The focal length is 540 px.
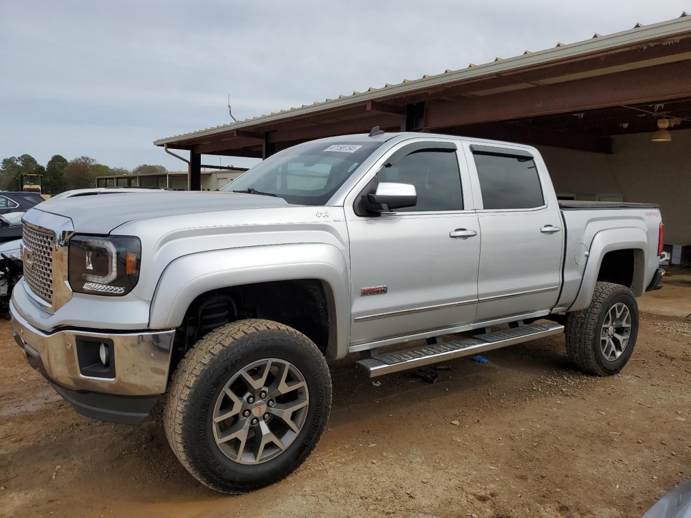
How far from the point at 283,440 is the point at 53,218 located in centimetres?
173

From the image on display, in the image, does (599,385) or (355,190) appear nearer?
(355,190)

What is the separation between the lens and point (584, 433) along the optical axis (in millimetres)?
3875

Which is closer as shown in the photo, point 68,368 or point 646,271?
point 68,368

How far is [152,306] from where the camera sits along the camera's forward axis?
256cm

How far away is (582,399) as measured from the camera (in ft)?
14.9

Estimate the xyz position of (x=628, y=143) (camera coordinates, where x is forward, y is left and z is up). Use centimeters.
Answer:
(1582, -821, 335)

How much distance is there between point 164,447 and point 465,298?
225 cm

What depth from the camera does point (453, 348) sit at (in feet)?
12.7

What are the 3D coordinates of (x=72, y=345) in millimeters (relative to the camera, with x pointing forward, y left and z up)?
(2592, 1299, -412)

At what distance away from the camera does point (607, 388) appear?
4.84m

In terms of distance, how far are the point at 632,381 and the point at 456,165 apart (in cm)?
280

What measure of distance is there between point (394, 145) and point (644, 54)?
208 inches

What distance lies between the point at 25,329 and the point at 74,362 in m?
0.52

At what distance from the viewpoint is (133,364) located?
2.55 metres

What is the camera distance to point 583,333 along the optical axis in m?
4.93

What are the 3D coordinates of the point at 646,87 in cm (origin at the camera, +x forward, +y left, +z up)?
(779, -431, 246)

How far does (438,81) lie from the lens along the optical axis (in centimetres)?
890

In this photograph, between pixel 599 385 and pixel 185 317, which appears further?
pixel 599 385

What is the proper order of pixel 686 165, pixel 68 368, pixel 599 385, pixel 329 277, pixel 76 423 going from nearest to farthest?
pixel 68 368 → pixel 329 277 → pixel 76 423 → pixel 599 385 → pixel 686 165

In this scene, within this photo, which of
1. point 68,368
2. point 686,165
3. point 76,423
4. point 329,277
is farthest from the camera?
point 686,165

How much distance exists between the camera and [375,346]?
3.53 m

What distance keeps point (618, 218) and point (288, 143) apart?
1276 centimetres
